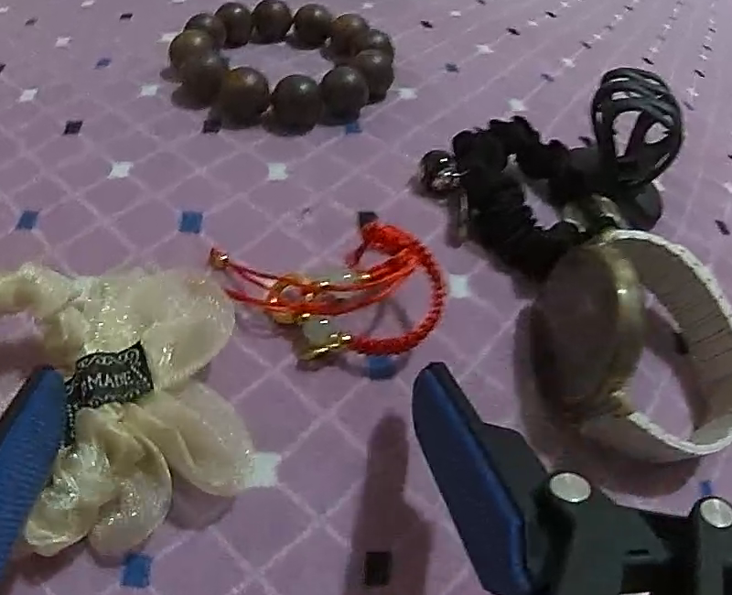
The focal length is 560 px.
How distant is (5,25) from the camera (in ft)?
0.747

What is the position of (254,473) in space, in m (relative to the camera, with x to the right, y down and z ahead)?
(-0.024, 0.041, 0.125)

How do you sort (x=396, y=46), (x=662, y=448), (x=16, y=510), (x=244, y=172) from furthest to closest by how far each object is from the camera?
(x=396, y=46) → (x=244, y=172) → (x=662, y=448) → (x=16, y=510)

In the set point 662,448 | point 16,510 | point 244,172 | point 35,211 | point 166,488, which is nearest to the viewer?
point 16,510

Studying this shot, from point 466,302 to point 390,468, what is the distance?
0.055m

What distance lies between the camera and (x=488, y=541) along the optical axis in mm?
82

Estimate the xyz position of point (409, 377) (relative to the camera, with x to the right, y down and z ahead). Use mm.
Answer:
(12, 21, 145)

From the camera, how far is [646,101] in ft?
0.567

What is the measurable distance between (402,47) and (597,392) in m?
0.192

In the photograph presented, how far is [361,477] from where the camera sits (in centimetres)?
13.0

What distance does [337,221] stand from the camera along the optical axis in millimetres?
173

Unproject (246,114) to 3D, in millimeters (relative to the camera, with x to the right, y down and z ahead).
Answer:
(-42, -66, 194)

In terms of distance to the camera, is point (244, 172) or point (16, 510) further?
point (244, 172)

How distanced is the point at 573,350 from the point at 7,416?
0.433ft

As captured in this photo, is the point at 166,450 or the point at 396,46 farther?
the point at 396,46

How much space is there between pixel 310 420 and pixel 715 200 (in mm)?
208

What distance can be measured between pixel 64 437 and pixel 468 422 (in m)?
0.079

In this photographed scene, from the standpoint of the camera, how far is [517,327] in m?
0.162

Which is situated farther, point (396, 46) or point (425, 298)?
point (396, 46)

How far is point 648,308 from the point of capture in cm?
17.5

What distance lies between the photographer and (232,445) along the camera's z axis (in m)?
0.114

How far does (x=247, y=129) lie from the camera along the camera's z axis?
0.642 feet

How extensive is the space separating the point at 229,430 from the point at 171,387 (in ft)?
0.050
